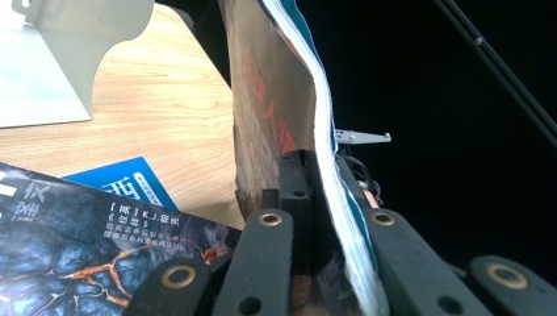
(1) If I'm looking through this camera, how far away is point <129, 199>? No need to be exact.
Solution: roughly 23 centimetres
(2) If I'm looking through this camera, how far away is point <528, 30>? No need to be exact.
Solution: roughly 88 centimetres
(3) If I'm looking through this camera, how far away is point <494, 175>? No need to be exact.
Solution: roughly 107 centimetres
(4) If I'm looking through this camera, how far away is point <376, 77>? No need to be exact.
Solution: roughly 112 centimetres
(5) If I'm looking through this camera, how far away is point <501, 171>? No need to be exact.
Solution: roughly 105 centimetres
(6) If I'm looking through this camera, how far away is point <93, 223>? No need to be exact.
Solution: roughly 20 centimetres
